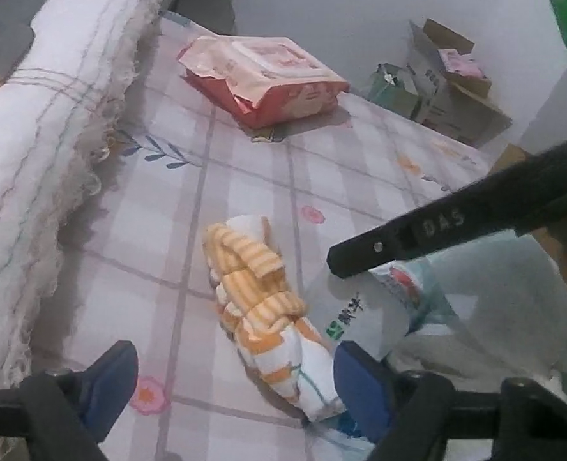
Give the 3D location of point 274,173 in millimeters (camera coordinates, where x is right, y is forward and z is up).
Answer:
(-7, 416, 49)

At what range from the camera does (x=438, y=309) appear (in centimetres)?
25.9

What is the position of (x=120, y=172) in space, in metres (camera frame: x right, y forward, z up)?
(-0.113, 0.320, 0.041)

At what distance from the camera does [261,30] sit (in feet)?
6.198

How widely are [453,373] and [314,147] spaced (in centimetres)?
30.6

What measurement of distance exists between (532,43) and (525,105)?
267 millimetres

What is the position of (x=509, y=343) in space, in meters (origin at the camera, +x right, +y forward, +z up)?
(0.117, 0.221, -0.057)

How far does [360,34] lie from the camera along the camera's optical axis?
1910 mm

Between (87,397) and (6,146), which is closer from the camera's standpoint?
(87,397)

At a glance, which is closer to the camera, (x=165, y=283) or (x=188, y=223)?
(x=165, y=283)

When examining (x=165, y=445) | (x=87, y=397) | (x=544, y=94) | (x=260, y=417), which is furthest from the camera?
(x=544, y=94)

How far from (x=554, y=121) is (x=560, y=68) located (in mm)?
205

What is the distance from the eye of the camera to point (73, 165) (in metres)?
0.248

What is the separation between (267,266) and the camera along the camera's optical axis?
0.252 m

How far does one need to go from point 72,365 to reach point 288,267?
17.0cm

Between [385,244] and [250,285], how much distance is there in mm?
85

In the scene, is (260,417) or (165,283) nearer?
(260,417)

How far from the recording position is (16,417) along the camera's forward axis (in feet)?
0.260

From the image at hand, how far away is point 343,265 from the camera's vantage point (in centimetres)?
22.8

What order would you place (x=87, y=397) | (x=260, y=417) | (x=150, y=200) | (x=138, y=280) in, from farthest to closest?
1. (x=150, y=200)
2. (x=138, y=280)
3. (x=260, y=417)
4. (x=87, y=397)

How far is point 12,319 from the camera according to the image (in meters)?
0.164

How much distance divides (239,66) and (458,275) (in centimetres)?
29.7

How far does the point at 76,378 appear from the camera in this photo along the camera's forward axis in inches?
3.90
